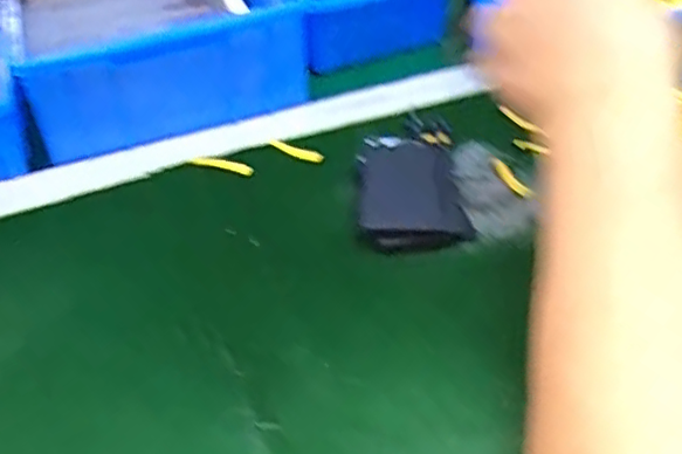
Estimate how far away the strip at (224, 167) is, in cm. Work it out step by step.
Endpoints: (192, 159), (253, 172)
Real span: about 4.4 cm
Span in pixels = sqrt((253 - 192)^2 + (172 - 159)^2) = 62 px
Focal length: about 700 px
Depth = focal length * real span / span in pixels = 700 * 4.4 / 62 = 49.7 cm
